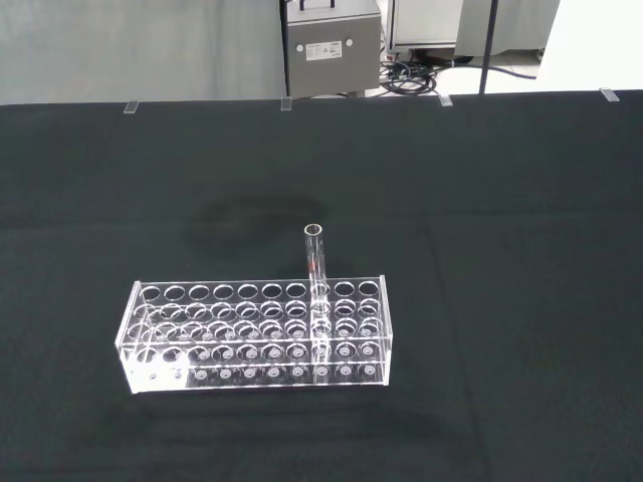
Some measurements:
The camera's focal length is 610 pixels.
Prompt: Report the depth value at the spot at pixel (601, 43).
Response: About 1642 mm.

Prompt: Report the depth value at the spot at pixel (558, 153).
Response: About 914 mm.

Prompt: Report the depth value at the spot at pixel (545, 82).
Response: About 1898 mm.

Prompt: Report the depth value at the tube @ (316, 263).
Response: About 584 mm.

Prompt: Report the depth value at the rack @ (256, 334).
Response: About 601 mm.

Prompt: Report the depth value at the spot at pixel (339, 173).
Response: About 881 mm.

